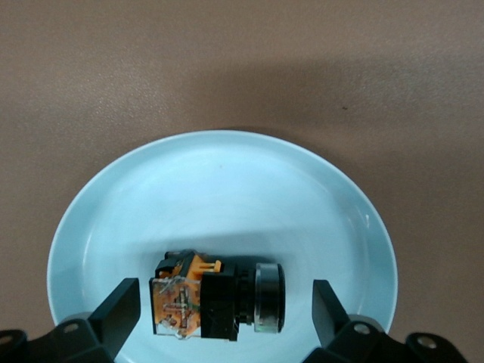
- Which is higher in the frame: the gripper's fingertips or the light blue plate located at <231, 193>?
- The light blue plate located at <231, 193>.
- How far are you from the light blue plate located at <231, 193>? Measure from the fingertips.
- 58 mm.
